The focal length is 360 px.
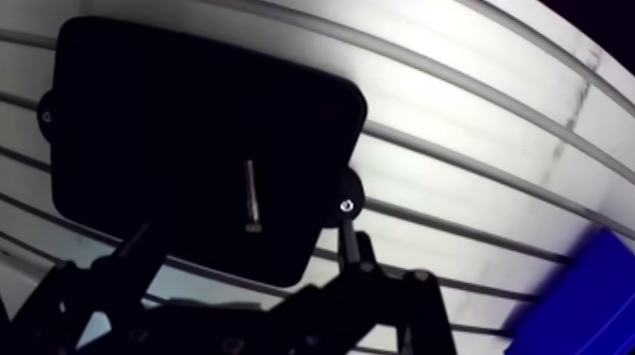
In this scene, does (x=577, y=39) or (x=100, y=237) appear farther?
(x=100, y=237)

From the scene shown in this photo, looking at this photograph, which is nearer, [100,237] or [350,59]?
[350,59]

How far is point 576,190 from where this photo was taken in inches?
9.41

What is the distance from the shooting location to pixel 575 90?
0.664 feet

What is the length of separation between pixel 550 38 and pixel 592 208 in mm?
158

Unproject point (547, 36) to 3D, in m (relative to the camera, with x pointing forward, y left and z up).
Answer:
(0.188, -0.155, 0.100)

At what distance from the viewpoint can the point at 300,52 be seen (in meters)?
0.20

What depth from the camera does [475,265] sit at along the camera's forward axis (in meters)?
0.27

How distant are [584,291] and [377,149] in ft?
0.77

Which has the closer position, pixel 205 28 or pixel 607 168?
pixel 205 28

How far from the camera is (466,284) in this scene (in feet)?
0.94

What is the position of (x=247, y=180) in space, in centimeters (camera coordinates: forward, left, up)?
(22.3, 4.1, 0.4)

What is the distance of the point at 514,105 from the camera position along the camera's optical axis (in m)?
0.21

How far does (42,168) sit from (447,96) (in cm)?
30.7

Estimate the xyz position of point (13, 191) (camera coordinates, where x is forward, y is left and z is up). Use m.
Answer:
(0.242, 0.269, -0.003)

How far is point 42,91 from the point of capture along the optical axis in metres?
0.20

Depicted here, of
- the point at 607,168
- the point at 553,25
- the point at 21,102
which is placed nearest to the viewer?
the point at 553,25

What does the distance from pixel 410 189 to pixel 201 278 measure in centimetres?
17.6

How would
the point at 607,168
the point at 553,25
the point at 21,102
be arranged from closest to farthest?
the point at 553,25
the point at 21,102
the point at 607,168

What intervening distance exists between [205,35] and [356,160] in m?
0.12

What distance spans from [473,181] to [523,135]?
49 millimetres

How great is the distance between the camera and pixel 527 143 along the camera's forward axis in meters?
0.22

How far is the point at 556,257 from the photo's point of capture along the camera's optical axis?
277 mm
